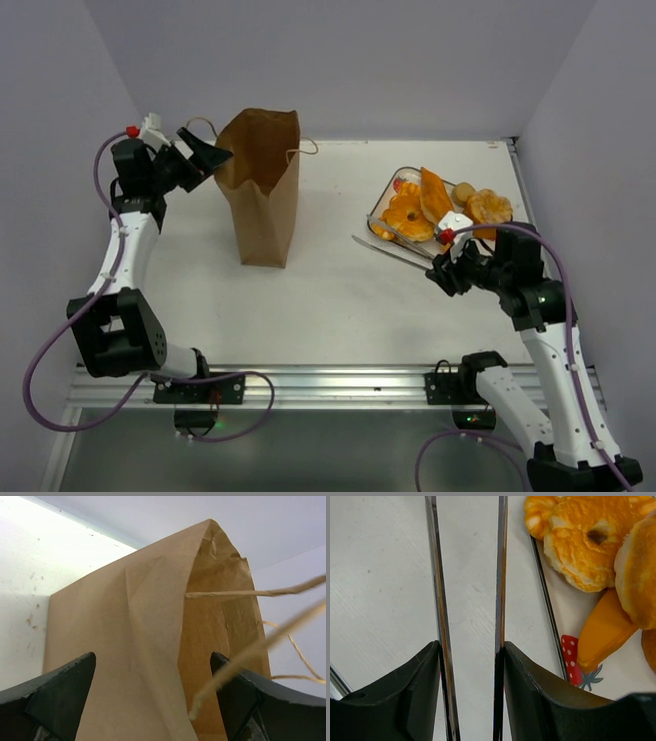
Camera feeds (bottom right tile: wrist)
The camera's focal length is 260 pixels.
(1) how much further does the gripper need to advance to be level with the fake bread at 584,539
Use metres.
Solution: 0.193 metres more.
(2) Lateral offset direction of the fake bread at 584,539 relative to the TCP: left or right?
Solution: Hmm, right.
